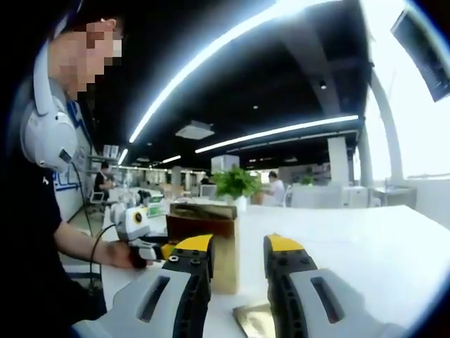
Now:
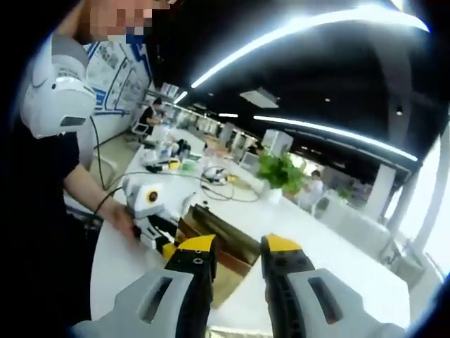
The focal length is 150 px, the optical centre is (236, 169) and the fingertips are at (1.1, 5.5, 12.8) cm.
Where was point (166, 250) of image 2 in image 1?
[165, 250]
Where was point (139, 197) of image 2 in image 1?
[127, 219]
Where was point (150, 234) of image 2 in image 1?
[146, 245]
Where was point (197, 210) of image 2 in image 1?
[181, 205]
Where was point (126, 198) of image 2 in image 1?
[116, 228]
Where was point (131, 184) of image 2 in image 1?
[117, 213]
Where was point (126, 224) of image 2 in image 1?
[123, 254]
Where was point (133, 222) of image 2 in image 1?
[129, 245]
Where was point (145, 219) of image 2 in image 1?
[138, 239]
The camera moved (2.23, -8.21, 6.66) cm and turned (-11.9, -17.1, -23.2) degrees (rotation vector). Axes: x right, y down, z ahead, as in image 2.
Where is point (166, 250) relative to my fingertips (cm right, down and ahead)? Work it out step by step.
Match in image 1: (165, 250)
Lens distortion: too large to triangulate
Depth by eye: about 19.4 cm
Right of the camera: about -11.1 cm
Down from the camera: about 12.9 cm
From the fingertips = (right, down, depth) - fingertips = (-11.1, 12.9, 19.4) - (1.1, 5.5, 12.8) = (-12.2, 7.4, 6.6) cm
Would the fingertips close on that exact spot? no
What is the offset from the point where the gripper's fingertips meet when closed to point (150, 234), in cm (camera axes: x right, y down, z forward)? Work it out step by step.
Match in image 1: (146, 245)
Lens distortion: too large to triangulate
Depth by eye: about 20.8 cm
Right of the camera: about -14.9 cm
Down from the camera: about 11.3 cm
From the fingertips = (right, down, depth) - fingertips = (-14.9, 11.3, 20.8) - (1.1, 5.5, 12.8) = (-16.0, 5.8, 8.0) cm
Would the fingertips close on that exact spot? no
